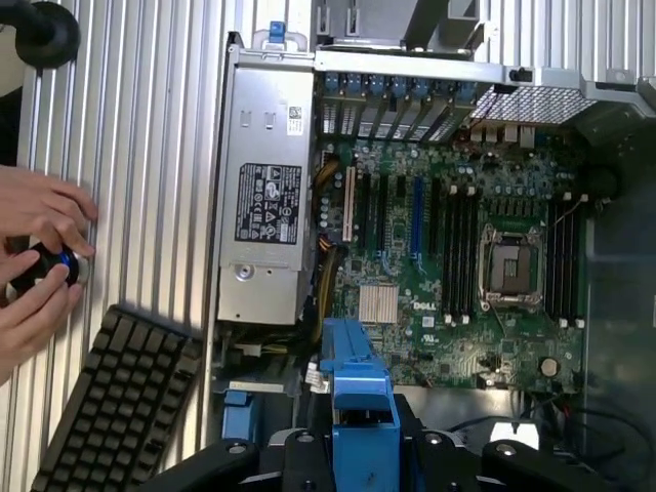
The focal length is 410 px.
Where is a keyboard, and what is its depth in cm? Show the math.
Location: (119, 400)
Edges: (71, 396), (169, 438)
Apparent size = sqrt((169 - 71)^2 + (438 - 396)^2) = 107 px
True size ≈ 12.0 cm
Depth = focal length * true size / apparent size = 410 * 12.0 / 107 = 46.0 cm
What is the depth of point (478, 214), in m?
0.481
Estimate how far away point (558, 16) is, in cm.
51.3
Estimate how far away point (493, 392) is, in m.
0.485
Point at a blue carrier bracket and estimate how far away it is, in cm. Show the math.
Location: (357, 380)
Edges: (332, 408), (395, 401)
Apparent size = sqrt((395 - 332)^2 + (408 - 401)^2) = 63 px
True size ≈ 1.8 cm
Depth = focal length * true size / apparent size = 410 * 1.8 / 63 = 11.7 cm
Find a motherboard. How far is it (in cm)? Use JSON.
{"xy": [460, 256], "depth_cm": 47.8}
